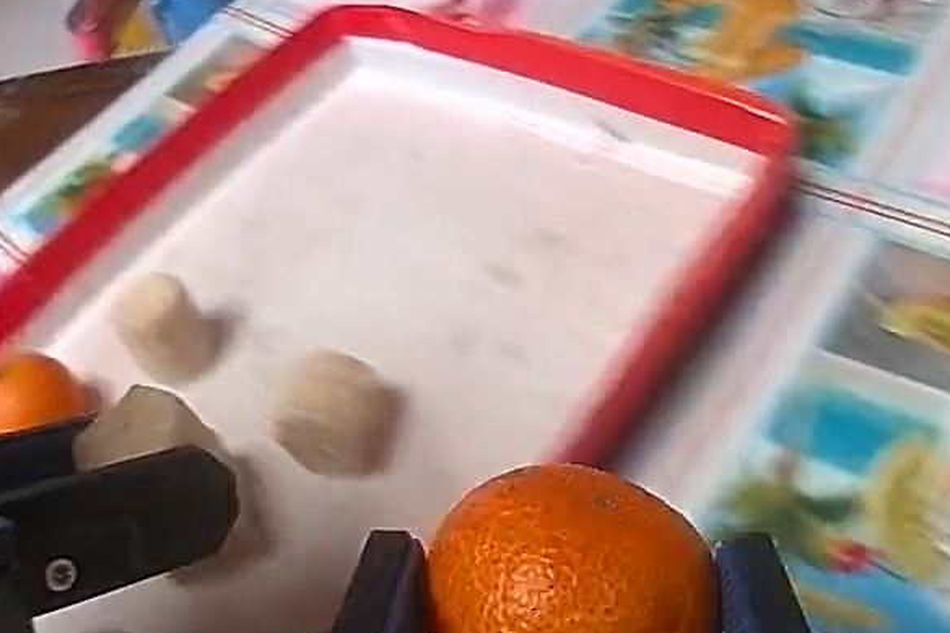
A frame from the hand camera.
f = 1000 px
Give me the depth of the tray located at (516, 222). (Unit: cm) Roughly is fine.
30 centimeters
Give me the depth of the beige chunk located at (335, 414). (Unit: cm) Roughly is fine.
24 centimeters
In this image, is the beige chunk located at (335, 414) narrower than 2 centimeters? Reply YES or NO.
NO
How far is the tray located at (516, 222) located from the beige chunk located at (335, 414) (cm)? Roughly is fine.
9 centimeters
